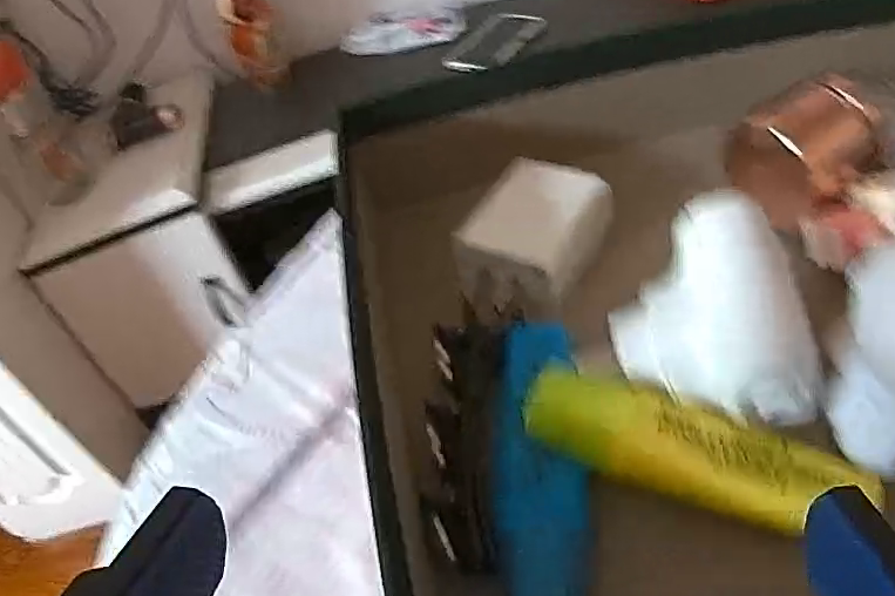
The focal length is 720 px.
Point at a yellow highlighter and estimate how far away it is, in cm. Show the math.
Location: (645, 439)
Endpoints: (688, 502), (717, 411)
Apparent size = √((717 - 688)² + (502 - 411)²) = 96 px
Real size ≈ 2.5 cm
Depth = focal length · real size / apparent size = 720 · 2.5 / 96 = 18.8 cm
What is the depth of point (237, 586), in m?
0.197
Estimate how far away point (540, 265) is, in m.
0.239
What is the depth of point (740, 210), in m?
0.194
